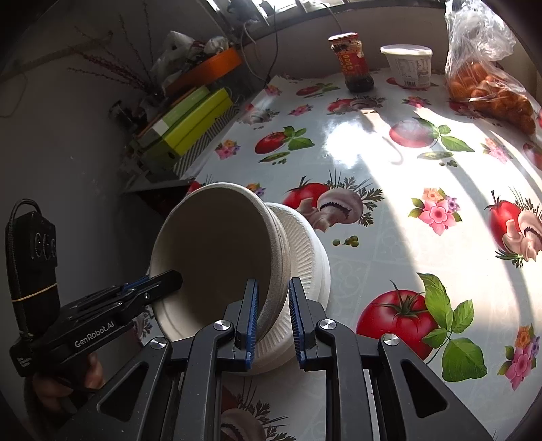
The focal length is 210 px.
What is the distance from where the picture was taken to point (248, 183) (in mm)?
324

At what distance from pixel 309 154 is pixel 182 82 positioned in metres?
0.586

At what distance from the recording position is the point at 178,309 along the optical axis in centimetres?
16.1

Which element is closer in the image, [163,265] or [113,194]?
[163,265]

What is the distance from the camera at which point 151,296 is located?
0.141 metres

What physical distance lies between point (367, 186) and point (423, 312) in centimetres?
14.7

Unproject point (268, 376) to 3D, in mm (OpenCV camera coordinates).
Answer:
(-2, 129, 152)

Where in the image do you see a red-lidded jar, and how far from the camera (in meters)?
(352, 61), 0.293 meters

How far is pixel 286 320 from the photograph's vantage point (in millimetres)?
153

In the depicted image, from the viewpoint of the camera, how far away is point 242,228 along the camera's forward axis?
17.0 cm

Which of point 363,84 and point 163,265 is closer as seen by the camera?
point 163,265

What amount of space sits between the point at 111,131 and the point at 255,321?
1192 millimetres

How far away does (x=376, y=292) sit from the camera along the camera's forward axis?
15.2cm

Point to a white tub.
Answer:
[407,64]

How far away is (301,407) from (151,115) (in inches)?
42.46

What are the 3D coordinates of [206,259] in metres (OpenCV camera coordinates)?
(-0.060, 0.027, 0.189)

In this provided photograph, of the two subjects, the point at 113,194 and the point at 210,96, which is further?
the point at 113,194

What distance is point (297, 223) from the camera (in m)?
0.183

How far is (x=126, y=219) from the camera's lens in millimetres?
910
